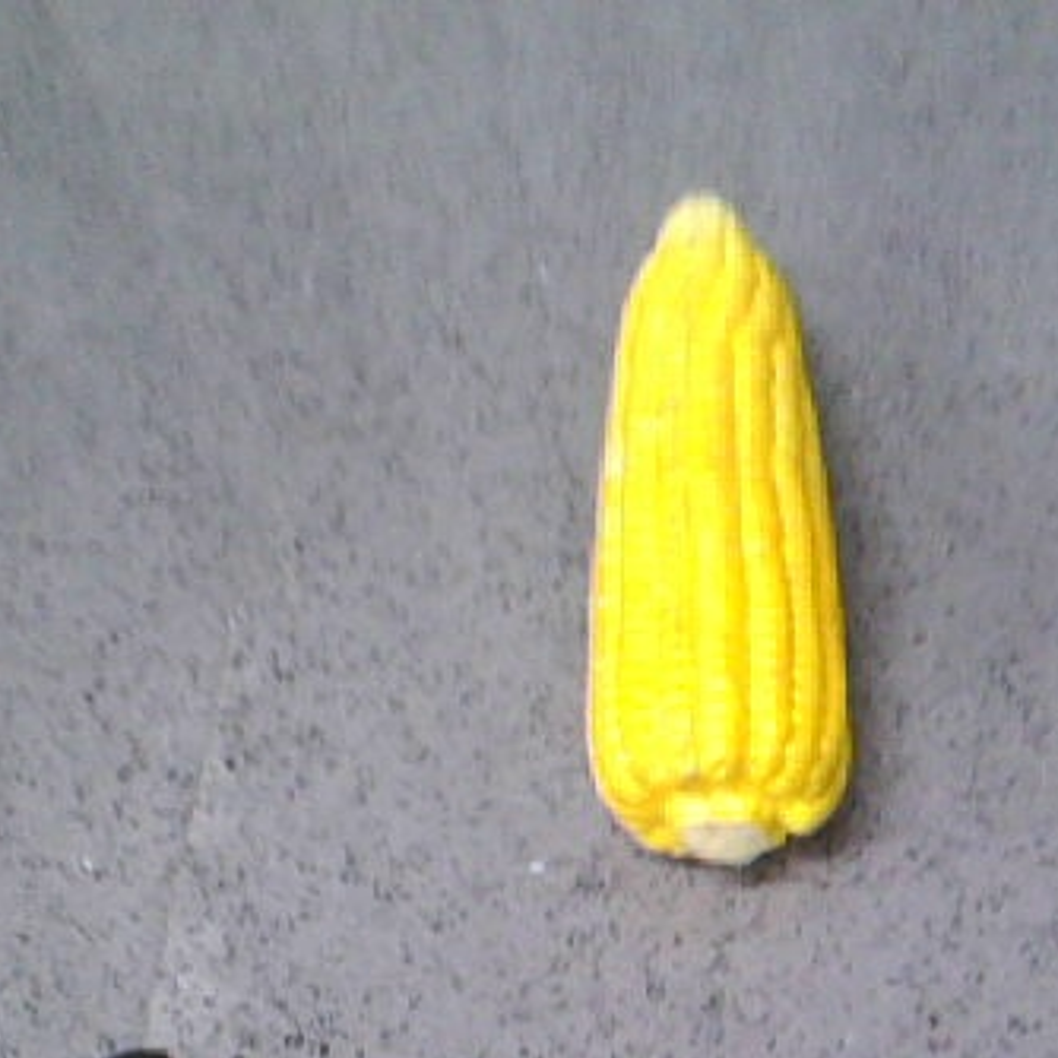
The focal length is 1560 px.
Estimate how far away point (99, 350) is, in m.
0.406
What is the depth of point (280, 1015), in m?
0.302
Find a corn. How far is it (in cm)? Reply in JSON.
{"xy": [720, 714], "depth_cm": 28.4}
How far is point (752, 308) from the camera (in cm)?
34.9
